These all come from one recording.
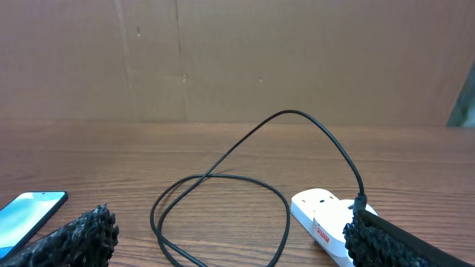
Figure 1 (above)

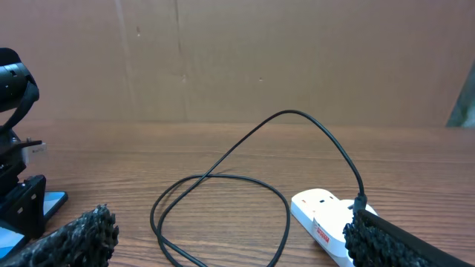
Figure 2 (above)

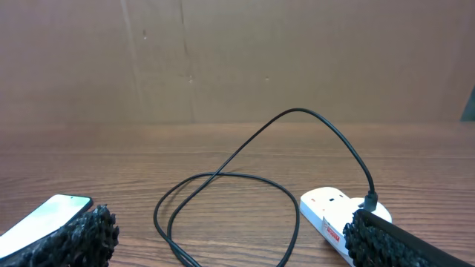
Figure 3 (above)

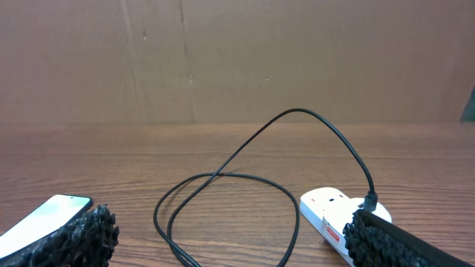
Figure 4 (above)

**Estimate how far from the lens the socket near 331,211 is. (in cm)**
27.3 cm

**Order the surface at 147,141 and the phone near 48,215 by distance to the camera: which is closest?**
the phone near 48,215

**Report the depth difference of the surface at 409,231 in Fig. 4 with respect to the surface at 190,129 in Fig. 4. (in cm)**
-31.1 cm

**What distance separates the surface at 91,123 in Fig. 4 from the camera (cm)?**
68.2 cm

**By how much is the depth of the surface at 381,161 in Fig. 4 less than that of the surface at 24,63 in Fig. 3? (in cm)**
18.3 cm

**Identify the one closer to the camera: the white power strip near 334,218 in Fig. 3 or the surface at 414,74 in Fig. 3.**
the white power strip near 334,218 in Fig. 3

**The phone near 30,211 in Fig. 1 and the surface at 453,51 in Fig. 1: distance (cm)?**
85.3 cm

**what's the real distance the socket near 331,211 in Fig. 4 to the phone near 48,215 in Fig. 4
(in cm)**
39.0 cm

